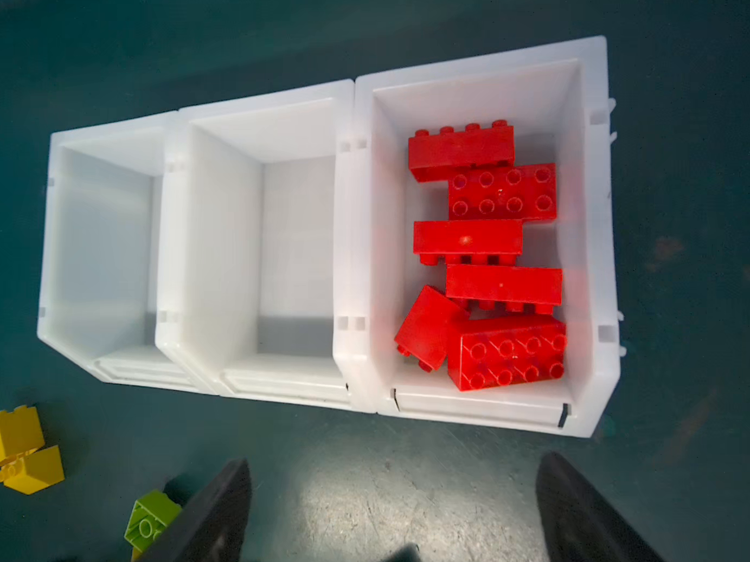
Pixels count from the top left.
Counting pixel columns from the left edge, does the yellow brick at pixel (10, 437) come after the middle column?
no

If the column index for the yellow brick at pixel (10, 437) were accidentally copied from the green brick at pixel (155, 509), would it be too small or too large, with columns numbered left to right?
too large

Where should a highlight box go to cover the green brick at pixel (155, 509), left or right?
left

